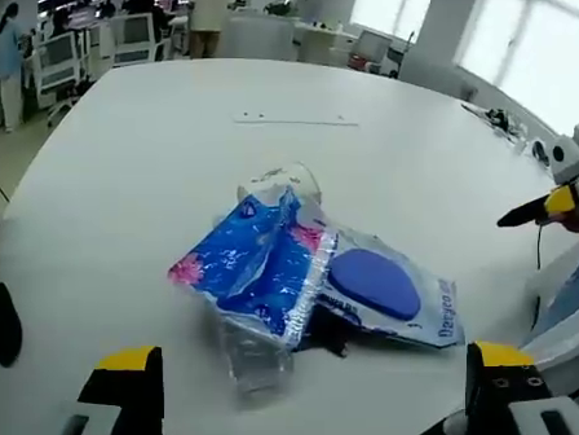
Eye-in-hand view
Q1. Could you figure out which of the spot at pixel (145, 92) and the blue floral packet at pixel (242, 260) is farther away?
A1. the spot at pixel (145, 92)

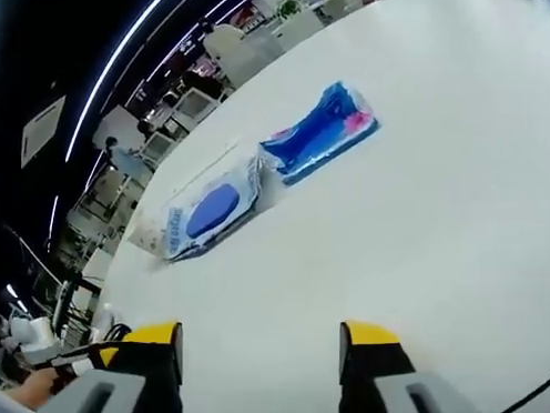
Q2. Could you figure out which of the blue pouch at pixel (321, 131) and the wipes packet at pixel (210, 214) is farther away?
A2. the wipes packet

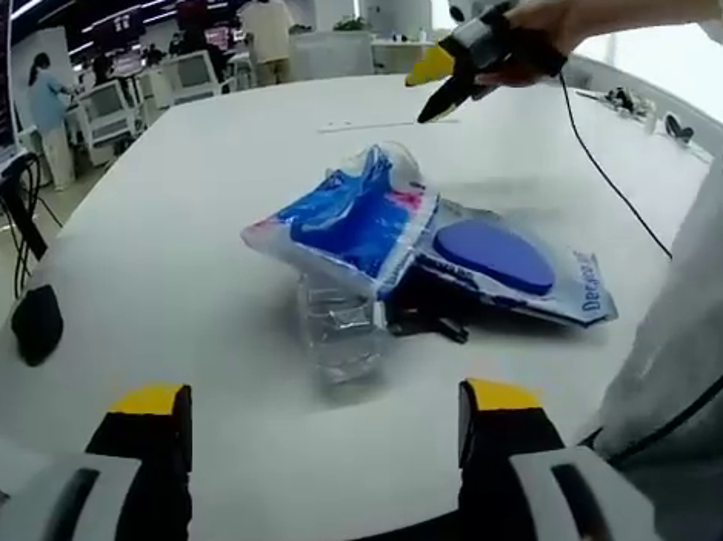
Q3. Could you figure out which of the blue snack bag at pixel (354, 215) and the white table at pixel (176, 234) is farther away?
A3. the white table

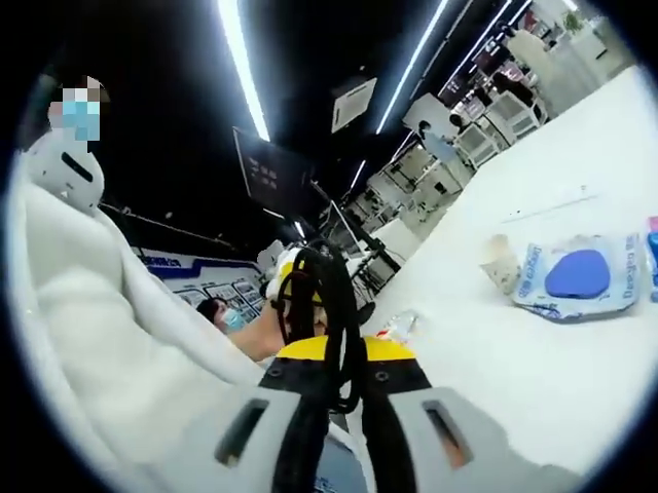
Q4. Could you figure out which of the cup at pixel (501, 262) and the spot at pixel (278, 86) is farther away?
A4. the spot at pixel (278, 86)

